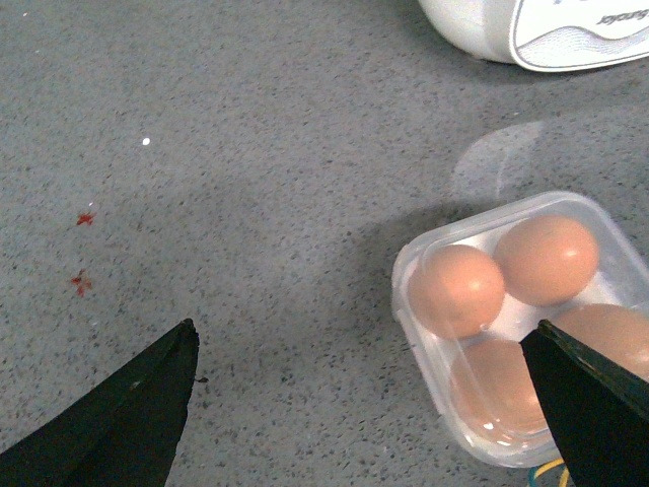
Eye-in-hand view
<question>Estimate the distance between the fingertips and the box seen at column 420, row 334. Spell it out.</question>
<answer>nine centimetres</answer>
